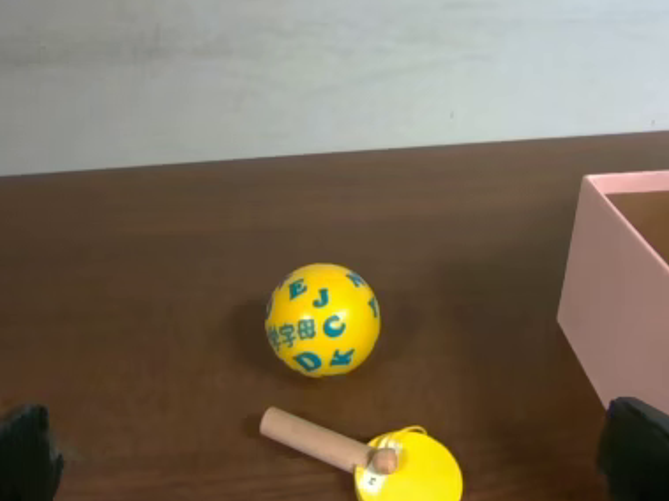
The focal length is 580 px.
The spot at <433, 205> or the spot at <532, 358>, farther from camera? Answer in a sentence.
The farther one is the spot at <433, 205>.
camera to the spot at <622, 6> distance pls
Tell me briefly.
Looks like 21.7 inches.
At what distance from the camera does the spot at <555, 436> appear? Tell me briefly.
Close to 11.7 inches.
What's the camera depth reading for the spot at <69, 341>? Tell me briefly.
About 14.9 inches.
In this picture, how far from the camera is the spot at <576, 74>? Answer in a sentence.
I'd say 23.1 inches.
